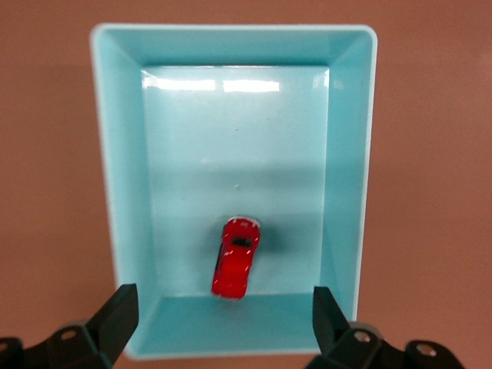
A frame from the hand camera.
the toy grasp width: 0.041m.
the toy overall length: 0.098m.
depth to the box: 0.313m.
